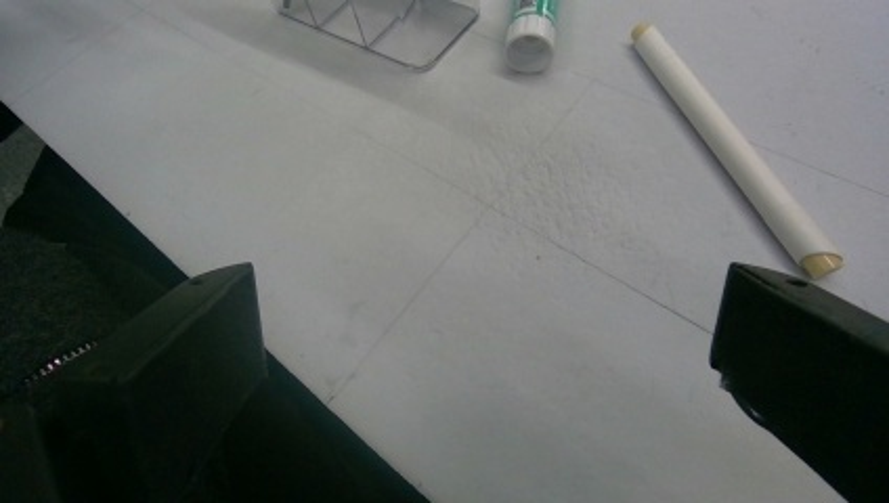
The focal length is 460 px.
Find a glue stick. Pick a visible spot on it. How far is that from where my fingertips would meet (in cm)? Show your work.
Where the fingertips would meet: pixel (479, 277), depth ≈ 11.2 cm
Glue stick: pixel (531, 28), depth ≈ 22.2 cm
Ahead = object depth − fingertip depth = 22.2 − 11.2 = 11.0 cm
Right of the fingertips ≈ 3.4 cm
Down from the fingertips ≈ -11.6 cm
Straight-line distance = √(ahead² + right² + down²) = √(11.0² + 3.4² + (-11.6)²) = 16.3 cm
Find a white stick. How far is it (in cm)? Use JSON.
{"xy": [797, 233], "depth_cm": 17.3}
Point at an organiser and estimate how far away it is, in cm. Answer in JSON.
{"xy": [409, 30], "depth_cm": 27.1}
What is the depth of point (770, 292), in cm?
7.7
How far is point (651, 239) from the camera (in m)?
0.19
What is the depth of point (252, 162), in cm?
24.2
